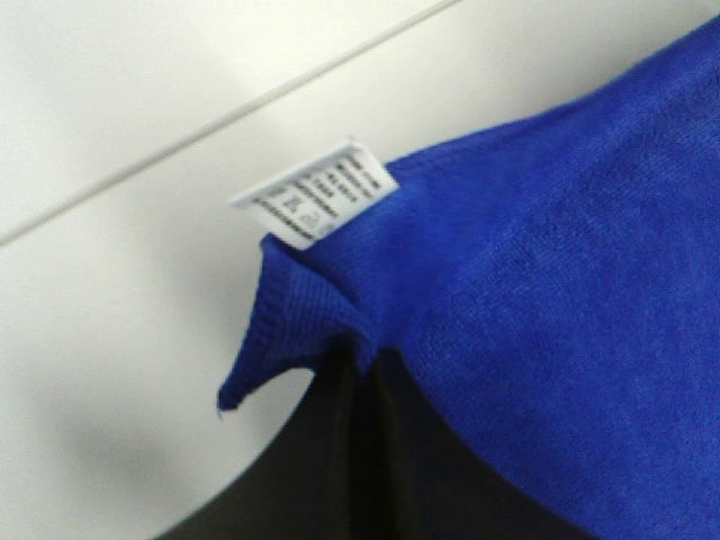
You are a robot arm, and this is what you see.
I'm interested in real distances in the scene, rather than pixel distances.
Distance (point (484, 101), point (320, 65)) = 7.7 cm
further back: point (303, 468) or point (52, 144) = Point (52, 144)
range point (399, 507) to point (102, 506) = 15.8 cm
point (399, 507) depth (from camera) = 6.6 cm
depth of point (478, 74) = 26.2 cm
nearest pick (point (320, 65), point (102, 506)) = Point (102, 506)
